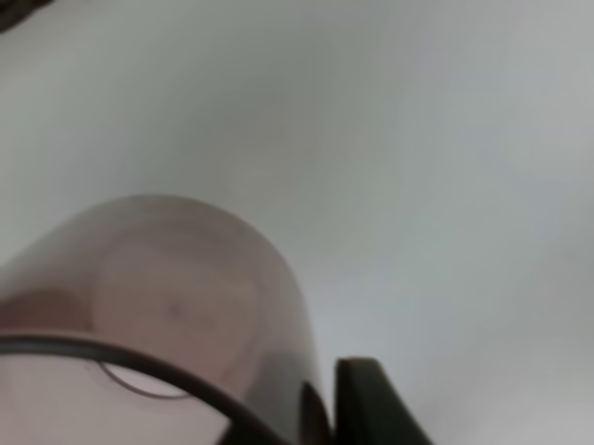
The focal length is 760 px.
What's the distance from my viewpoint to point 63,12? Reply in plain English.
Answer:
About 22.2 cm.
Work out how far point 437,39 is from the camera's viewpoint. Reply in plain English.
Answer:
I'd say 22.1 cm.
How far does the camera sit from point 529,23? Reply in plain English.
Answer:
It's roughly 22.0 cm from the lens.
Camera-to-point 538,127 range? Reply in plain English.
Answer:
Maybe 22.4 cm.
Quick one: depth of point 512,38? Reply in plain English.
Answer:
Estimated at 22.0 cm.
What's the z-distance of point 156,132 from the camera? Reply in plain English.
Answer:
Around 22.6 cm.
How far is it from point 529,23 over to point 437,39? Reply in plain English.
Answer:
Estimated: 2.6 cm.
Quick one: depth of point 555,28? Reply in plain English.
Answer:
It's roughly 22.0 cm from the lens.
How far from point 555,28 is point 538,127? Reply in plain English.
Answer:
About 2.9 cm, straight-line.
